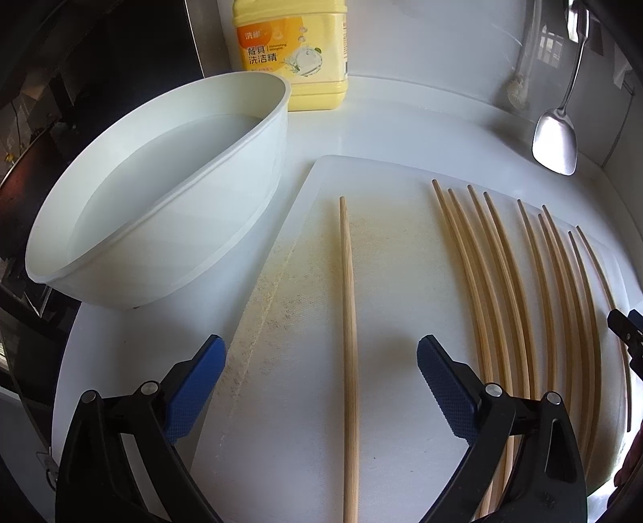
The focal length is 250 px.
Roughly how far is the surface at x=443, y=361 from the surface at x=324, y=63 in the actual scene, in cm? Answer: 32.0 centimetres
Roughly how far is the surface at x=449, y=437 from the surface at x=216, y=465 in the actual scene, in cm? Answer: 12.0 centimetres
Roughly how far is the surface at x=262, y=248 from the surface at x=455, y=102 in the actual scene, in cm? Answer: 35.7 centimetres
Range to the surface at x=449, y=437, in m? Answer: 0.089 metres
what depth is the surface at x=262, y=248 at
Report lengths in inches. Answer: 6.5 inches
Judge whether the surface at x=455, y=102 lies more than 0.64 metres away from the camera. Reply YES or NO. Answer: NO
